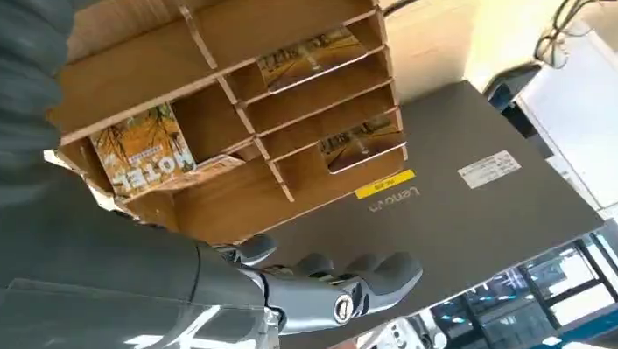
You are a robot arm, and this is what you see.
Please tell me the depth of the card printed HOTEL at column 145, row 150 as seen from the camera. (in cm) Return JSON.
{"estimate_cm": 24.5}
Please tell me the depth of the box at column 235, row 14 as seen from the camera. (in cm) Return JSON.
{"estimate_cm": 23.4}
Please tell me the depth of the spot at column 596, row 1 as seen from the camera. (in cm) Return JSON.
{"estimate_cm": 45.8}
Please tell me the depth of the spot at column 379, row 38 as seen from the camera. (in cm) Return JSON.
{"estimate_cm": 23.4}
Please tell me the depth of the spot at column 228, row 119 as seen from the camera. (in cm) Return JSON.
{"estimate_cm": 26.1}
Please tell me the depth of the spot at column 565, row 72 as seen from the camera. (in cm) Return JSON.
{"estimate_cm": 54.4}
